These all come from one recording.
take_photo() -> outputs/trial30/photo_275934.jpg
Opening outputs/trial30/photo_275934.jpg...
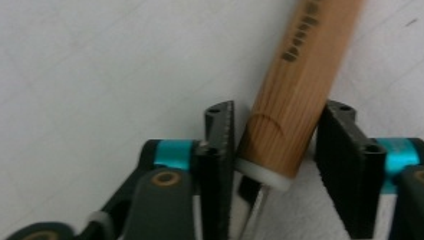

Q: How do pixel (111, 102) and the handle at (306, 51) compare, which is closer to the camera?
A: The handle at (306, 51)
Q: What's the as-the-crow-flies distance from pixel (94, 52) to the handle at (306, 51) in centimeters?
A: 7.7 centimetres
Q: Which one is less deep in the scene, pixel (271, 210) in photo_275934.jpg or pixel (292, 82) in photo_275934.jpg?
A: Pixel (292, 82) in photo_275934.jpg
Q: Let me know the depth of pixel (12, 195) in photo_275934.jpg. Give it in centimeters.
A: 11.9 centimetres
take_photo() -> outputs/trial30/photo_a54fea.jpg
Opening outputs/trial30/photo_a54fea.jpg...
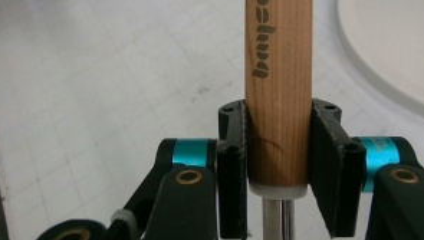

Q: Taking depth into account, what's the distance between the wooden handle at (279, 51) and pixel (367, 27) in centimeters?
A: 16.6 centimetres
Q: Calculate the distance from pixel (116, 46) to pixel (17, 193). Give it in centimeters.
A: 13.9 centimetres
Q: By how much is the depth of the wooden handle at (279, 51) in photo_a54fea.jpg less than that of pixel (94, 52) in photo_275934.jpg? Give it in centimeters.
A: 3.2 centimetres
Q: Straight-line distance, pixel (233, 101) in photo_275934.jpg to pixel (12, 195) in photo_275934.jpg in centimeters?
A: 8.6 centimetres
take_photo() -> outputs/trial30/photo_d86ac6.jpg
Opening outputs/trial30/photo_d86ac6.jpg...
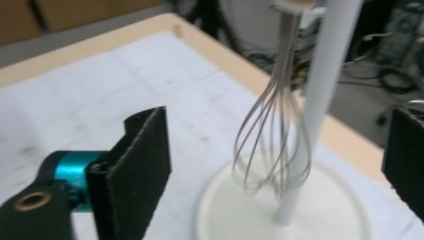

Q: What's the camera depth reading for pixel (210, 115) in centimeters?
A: 51.4 centimetres
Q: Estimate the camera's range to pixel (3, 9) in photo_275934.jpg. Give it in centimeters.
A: 12.4 centimetres
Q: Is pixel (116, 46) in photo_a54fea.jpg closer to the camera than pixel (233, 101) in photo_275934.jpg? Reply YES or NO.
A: NO
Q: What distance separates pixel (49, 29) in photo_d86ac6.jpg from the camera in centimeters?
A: 196.3 centimetres
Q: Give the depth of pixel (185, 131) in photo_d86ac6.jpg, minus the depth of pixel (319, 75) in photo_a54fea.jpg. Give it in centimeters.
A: 27.0 centimetres
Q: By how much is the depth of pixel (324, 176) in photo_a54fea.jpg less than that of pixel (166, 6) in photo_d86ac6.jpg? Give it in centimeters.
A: 217.7 centimetres
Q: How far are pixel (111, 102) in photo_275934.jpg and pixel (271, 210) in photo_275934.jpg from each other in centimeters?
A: 6.8 centimetres
